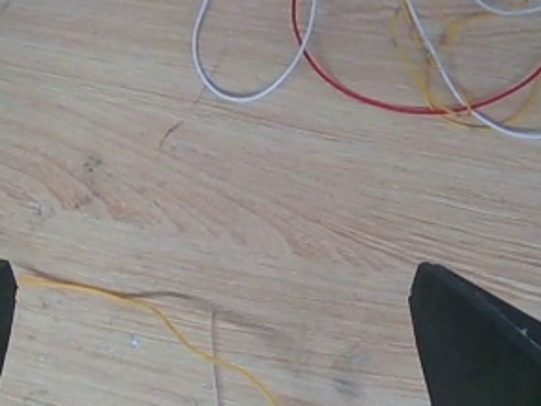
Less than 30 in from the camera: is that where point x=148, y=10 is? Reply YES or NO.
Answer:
YES
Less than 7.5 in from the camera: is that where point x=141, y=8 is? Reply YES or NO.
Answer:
NO
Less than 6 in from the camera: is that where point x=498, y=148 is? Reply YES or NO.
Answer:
NO
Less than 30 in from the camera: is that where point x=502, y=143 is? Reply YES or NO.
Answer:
YES
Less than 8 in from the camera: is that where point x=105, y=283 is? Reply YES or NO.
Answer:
NO
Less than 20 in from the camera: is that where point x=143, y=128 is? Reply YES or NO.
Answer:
YES
